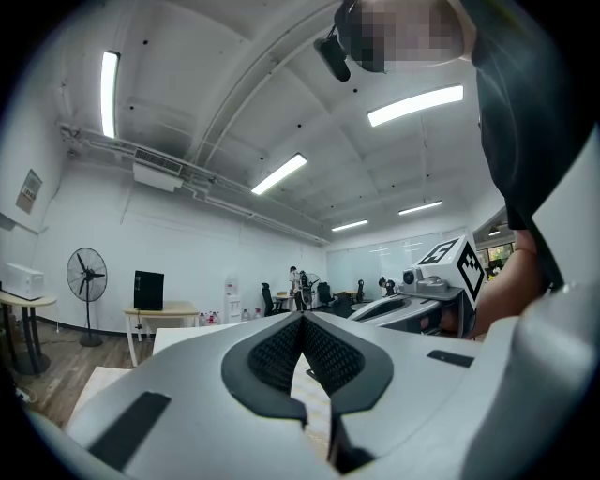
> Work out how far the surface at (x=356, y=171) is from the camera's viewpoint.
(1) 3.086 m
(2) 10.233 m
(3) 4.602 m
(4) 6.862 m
(1)
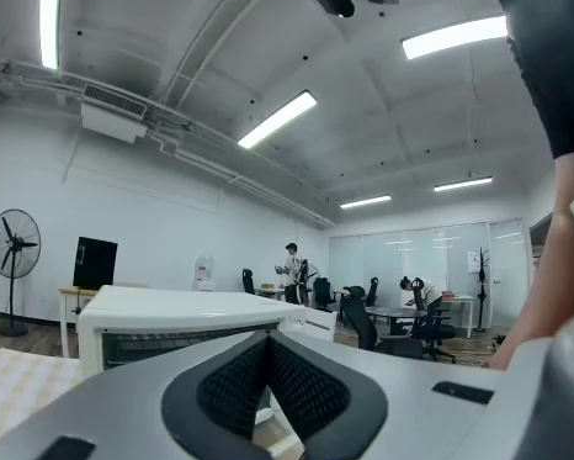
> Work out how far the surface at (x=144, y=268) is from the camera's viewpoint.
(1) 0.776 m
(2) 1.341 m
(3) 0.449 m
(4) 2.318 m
(4)
